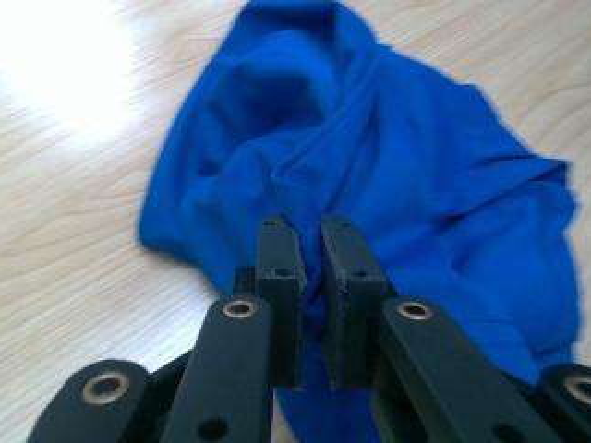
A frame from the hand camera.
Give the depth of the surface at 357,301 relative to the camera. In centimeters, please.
I'd estimate 7.9 cm.
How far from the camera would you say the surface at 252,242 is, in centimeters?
Somewhere near 12.8 cm.
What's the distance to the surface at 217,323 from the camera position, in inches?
2.6 in from the camera.
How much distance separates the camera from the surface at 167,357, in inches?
It's about 5.3 in away.
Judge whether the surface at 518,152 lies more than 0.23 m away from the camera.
no
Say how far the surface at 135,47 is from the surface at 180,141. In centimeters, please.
About 8.9 cm.
